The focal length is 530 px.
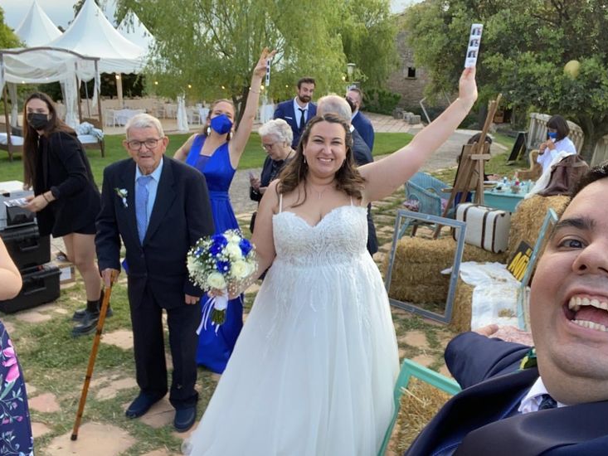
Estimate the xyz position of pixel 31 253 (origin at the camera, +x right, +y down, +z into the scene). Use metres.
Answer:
(-3.07, 0.29, 6.12)

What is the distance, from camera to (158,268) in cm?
390

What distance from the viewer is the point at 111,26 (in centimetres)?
2101

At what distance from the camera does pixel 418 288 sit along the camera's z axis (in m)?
6.36

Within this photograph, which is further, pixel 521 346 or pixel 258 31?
pixel 258 31

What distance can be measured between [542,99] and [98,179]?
1011 centimetres

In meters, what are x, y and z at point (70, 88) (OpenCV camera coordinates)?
(-8.15, -4.90, 18.99)

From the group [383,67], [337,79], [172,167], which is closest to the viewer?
[172,167]

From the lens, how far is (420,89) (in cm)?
4193

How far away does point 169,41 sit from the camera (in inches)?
723

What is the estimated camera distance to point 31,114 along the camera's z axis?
5.22 meters

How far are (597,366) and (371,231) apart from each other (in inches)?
169

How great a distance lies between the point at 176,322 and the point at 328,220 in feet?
5.12

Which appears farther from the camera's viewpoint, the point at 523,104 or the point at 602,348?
the point at 523,104

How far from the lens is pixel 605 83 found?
10.1 m

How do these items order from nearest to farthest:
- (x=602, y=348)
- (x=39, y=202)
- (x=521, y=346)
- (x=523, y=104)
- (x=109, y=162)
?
(x=602, y=348) < (x=521, y=346) < (x=39, y=202) < (x=523, y=104) < (x=109, y=162)

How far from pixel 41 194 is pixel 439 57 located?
30.6 ft

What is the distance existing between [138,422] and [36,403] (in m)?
0.92

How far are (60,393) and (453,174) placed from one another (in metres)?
12.2

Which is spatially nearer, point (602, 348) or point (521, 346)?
point (602, 348)

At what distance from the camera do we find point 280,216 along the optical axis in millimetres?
3334

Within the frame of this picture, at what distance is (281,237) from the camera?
3.31 meters

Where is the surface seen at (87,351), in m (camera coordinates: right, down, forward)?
(-2.08, 1.19, 5.20)
